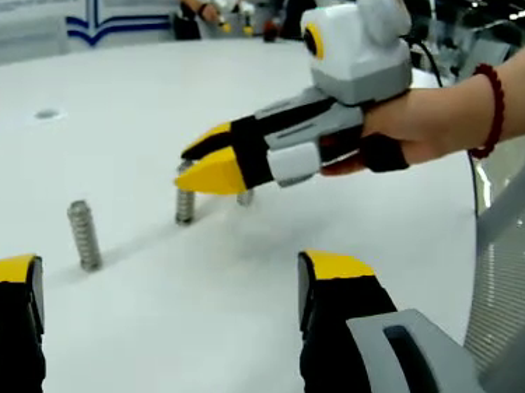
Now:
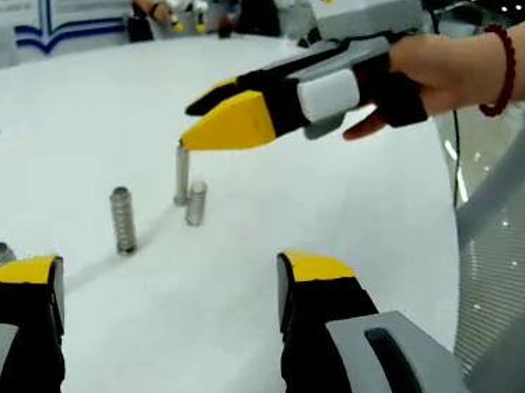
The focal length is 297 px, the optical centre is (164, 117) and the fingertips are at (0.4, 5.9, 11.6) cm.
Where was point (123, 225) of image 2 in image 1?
[185, 197]
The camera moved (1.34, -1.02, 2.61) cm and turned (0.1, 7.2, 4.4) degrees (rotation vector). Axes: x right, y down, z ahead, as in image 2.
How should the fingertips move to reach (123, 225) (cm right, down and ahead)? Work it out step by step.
Same point in image 1: (185, 197)
Lens distortion: too large to triangulate
Depth ~ 20.4 cm
Right of the camera ~ -3.0 cm
Down from the camera ~ 7.8 cm
From the fingertips = (right, down, depth) - fingertips = (-3.0, 7.8, 20.4) - (0.4, 5.9, 11.6) = (-3.4, 1.9, 8.8) cm
Between the fingers? no
